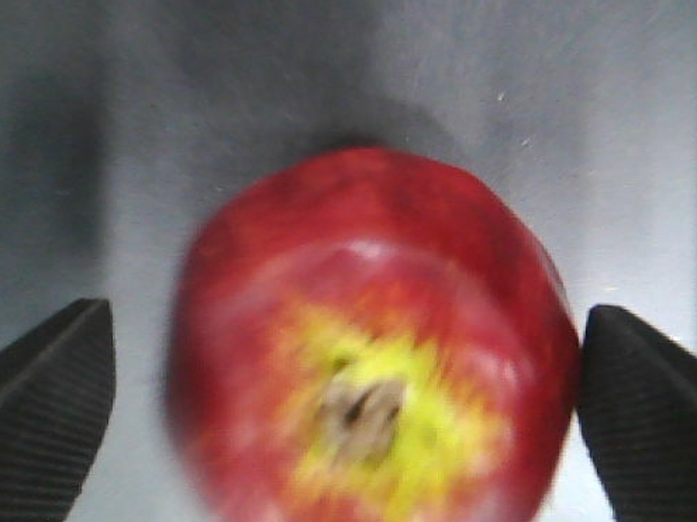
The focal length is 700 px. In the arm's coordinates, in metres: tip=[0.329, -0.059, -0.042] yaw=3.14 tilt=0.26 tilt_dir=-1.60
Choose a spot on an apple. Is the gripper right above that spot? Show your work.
Apple: at (373, 356)
Where the gripper would land: (357, 353)
Error right in the picture ≈ 0.001 m
Error up in the picture ≈ 0.006 m
Picture right, in the arm's axes = (cos(yaw), sin(yaw)) = (cos(3.14), sin(3.14)) = (-1.000, 0.002)
Picture up, in the arm's axes = (-sin(yaw), cos(yaw)) = (-0.002, -1.000)
Move = error right * picture right + error up * picture up = 0.001 * (-1.000, 0.002) + 0.006 * (-0.002, -1.000) = (-0.001, -0.006) m
Target = tip + move = (0.329, -0.059) + (-0.001, -0.006) = (0.328, -0.065) m
Length of the move = sqrt((-0.001)^2 + (-0.006)^2) = 0.006 m
Lined up (within 0.02 m)? 0.006 < 0.02, so yes
